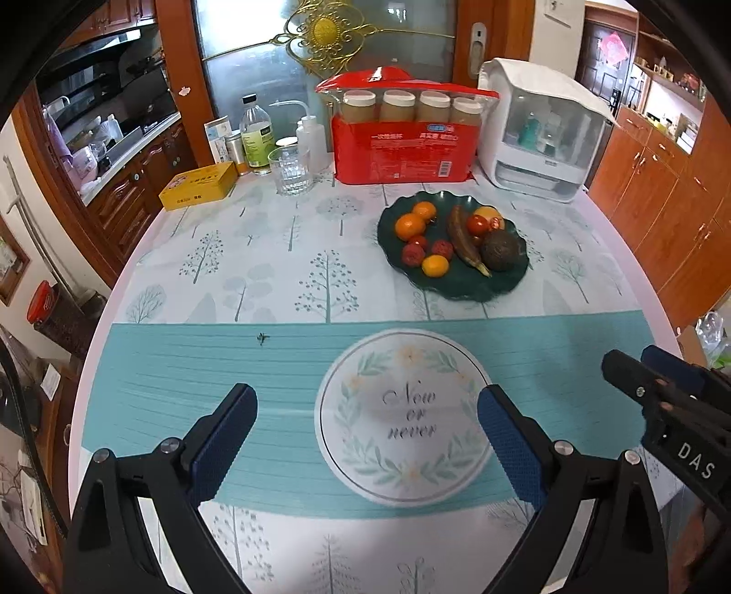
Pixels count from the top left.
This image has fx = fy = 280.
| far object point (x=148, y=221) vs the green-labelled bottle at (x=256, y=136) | point (x=148, y=221) |
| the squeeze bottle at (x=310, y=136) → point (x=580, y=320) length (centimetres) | 60.3 |
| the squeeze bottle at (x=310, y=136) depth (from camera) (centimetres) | 49.7 |
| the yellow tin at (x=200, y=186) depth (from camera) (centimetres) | 49.5 |
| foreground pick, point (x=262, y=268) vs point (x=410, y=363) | point (x=410, y=363) |
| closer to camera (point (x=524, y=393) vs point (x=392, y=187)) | point (x=524, y=393) |
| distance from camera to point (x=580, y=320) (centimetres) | 34.0 |
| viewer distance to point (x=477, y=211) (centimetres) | 40.8 |
